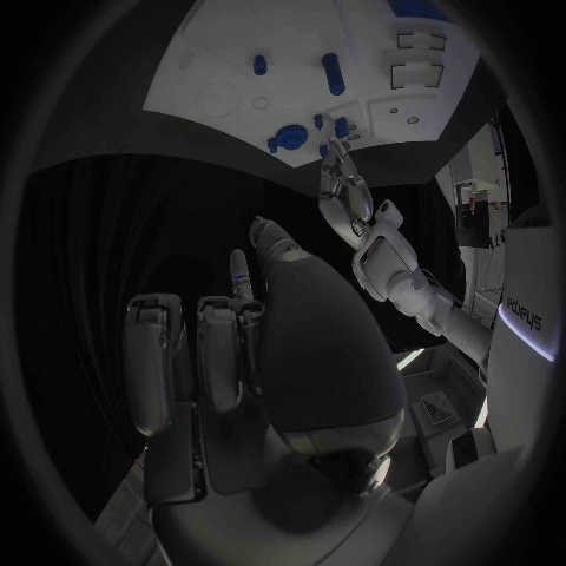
farther from camera (the point at column 229, row 165 vs the point at column 302, row 176)	the point at column 302, row 176
measured depth of the point at column 176, row 137	0.193 metres
the point at column 296, row 163 distance from the point at column 302, row 176	0.125 metres
the point at column 229, row 165–the point at column 281, row 123 distance	0.192 metres
the point at column 296, row 163 camera distance	0.403 metres
farther target (the point at column 281, row 123, the point at column 360, row 159)	the point at column 360, row 159
distance camera to the point at column 234, row 162	0.347 metres
